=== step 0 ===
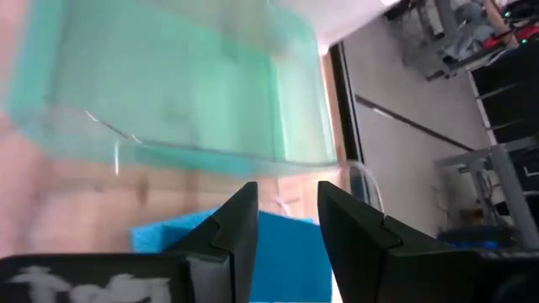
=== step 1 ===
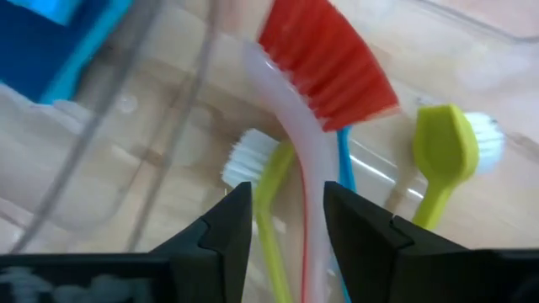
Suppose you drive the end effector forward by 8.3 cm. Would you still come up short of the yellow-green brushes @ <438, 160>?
Nope.
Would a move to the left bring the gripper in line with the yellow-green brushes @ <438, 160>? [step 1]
Nope.
